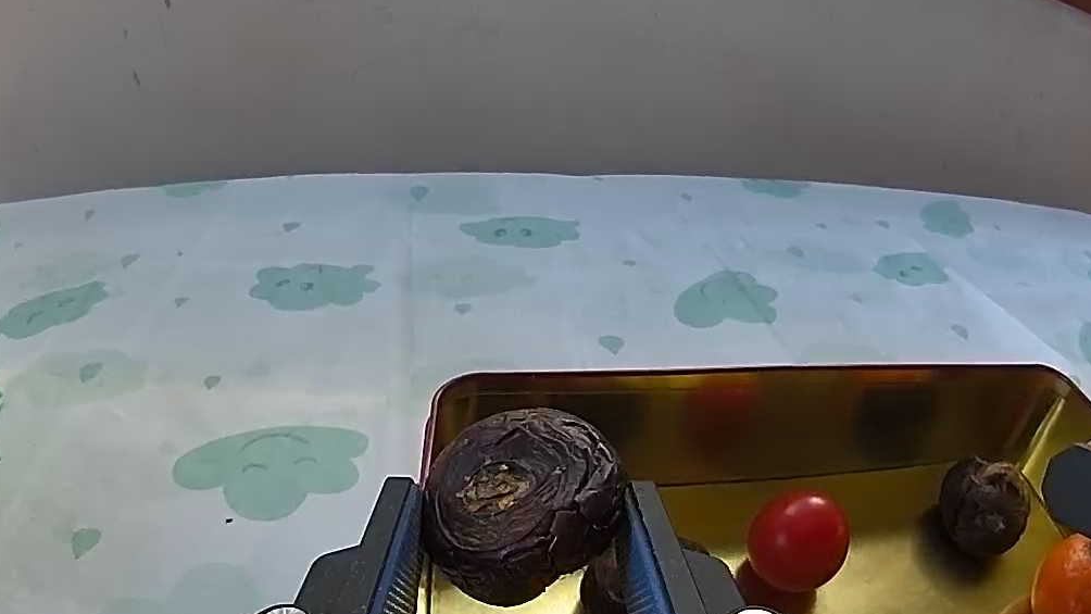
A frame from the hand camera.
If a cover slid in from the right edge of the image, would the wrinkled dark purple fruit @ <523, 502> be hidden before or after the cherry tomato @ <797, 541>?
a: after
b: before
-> a
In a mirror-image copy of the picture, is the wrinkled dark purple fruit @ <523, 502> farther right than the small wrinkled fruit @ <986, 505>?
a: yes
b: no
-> a
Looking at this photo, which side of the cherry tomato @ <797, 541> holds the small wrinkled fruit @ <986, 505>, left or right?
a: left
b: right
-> b
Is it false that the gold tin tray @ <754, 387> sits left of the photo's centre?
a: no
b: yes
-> b
